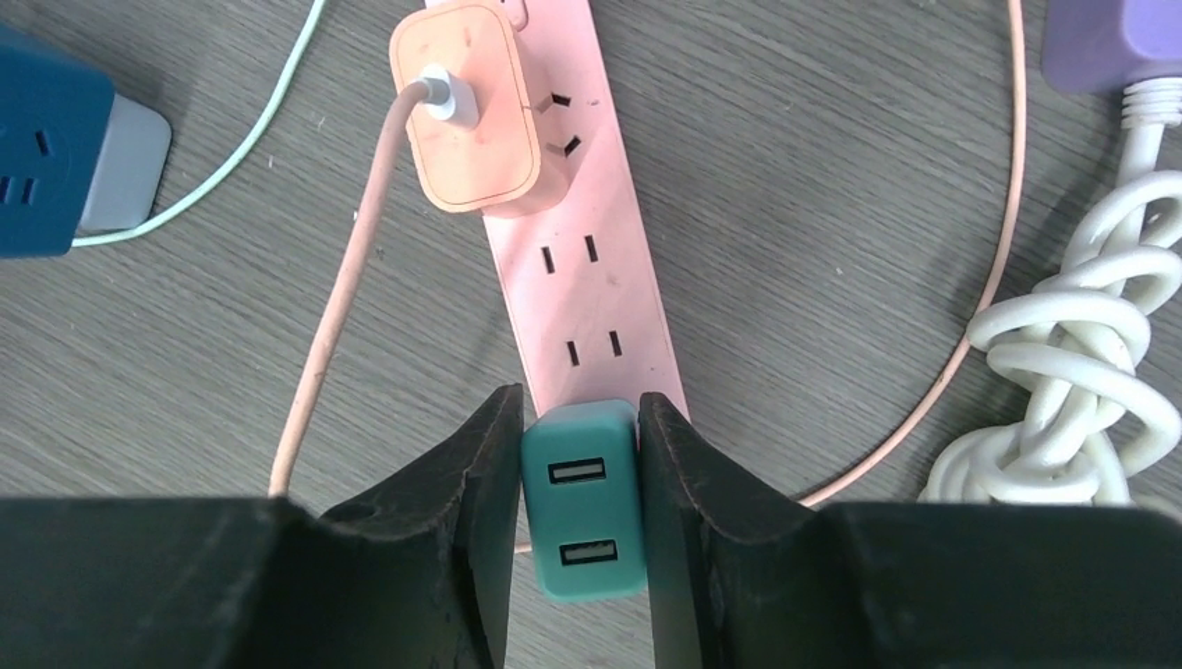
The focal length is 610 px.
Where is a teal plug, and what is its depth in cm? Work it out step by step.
Pixel: (580, 480)
Edge pixels: (527, 505), (638, 498)
Size in the image = sqrt((638 - 527)**2 + (505 - 498)**2) = 111 px
Actual size ~ 2.4 cm
Distance from the camera = focal length * actual size / size in the image = 610 * 2.4 / 111 = 13.2 cm
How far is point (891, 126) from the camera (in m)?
0.180
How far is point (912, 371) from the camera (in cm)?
19.2
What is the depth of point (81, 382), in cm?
22.2
